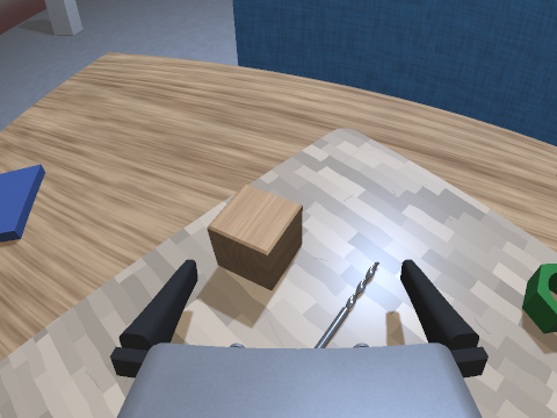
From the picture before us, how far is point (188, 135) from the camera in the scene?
266mm

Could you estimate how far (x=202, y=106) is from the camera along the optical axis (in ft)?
0.96

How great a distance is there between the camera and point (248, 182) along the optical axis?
0.751 ft

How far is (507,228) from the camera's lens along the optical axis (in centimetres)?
19.5

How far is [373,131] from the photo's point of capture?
261 mm

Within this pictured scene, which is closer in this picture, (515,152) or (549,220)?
(549,220)

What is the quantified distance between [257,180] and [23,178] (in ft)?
0.58

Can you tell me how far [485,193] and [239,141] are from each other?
17.0 centimetres

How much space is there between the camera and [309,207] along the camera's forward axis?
0.21 metres

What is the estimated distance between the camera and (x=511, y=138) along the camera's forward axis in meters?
0.26

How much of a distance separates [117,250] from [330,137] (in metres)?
0.16

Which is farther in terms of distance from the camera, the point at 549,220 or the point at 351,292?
the point at 549,220

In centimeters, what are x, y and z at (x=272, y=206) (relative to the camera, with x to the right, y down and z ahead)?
(-0.3, -0.1, 17.1)

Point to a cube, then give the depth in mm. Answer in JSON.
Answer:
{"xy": [257, 235], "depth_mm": 160}

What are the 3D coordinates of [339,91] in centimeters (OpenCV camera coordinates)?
(5.1, -9.9, 30.1)

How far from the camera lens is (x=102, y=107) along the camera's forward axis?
1.004 ft

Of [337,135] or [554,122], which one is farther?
[554,122]

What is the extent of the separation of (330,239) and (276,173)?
2.38 inches
